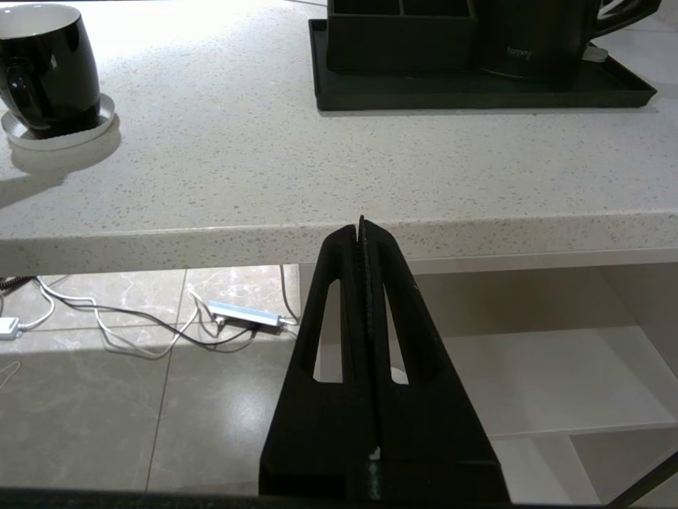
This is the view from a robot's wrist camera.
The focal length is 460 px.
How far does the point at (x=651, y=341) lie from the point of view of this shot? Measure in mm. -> 684
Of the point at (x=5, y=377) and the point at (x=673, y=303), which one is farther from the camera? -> point at (x=5, y=377)
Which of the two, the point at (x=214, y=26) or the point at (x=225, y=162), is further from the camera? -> point at (x=214, y=26)
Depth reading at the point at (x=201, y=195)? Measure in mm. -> 345
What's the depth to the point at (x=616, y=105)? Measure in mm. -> 470
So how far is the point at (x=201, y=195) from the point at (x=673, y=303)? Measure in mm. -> 654
